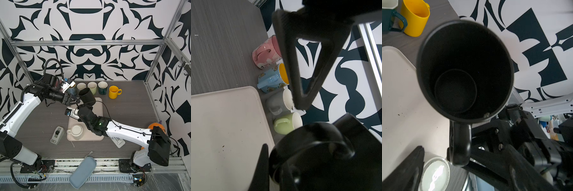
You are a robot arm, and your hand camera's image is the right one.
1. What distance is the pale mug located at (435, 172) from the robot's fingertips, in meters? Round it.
0.22
